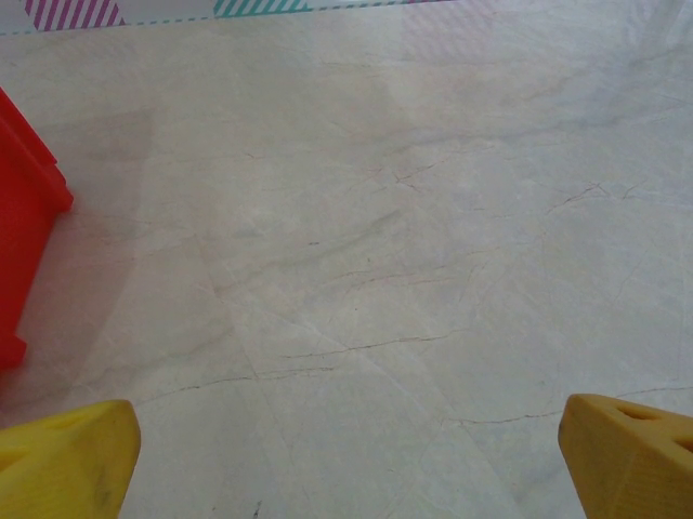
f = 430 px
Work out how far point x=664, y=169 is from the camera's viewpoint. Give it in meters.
0.217 meters.
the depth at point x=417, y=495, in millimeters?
134 millimeters.
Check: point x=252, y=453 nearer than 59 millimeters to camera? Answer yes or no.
No.
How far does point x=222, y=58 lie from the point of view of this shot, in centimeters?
32.5 centimeters.
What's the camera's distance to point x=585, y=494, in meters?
0.086 meters.
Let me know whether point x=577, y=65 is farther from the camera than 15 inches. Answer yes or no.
No.
